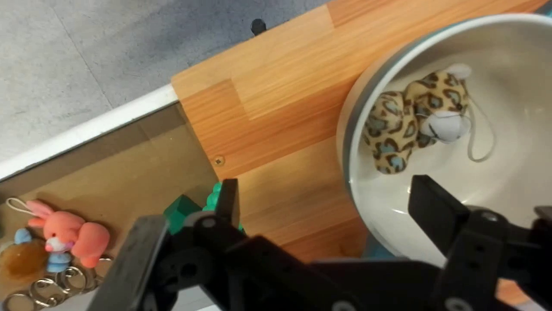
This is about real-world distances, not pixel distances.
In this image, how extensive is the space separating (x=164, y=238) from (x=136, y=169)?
23.3 centimetres

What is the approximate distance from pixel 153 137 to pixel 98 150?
0.06 m

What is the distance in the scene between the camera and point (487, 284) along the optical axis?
0.08 m

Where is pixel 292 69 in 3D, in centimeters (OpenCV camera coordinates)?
(1.1, -5.4, 19.8)

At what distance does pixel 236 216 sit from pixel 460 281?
84 mm

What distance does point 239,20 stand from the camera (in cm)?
69.9

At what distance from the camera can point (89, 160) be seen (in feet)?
1.01

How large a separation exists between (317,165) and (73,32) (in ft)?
2.49

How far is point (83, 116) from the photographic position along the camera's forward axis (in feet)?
2.56

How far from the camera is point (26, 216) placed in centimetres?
32.2

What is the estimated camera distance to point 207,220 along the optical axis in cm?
11.4

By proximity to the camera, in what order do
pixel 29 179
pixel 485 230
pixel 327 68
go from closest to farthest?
pixel 485 230, pixel 327 68, pixel 29 179

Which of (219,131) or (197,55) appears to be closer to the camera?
(219,131)

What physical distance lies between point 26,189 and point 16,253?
64 mm

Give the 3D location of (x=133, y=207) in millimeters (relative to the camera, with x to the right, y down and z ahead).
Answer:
(-147, 53, 327)

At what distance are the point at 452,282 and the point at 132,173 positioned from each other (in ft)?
0.99

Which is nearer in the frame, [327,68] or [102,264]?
[327,68]

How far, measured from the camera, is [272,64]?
197 mm

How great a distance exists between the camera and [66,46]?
2.400ft

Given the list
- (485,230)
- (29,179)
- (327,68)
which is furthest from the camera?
(29,179)

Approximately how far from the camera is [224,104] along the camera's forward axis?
205 millimetres

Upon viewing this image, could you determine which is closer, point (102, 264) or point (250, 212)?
point (250, 212)

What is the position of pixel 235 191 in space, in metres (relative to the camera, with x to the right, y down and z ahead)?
(-0.018, 0.016, 0.140)
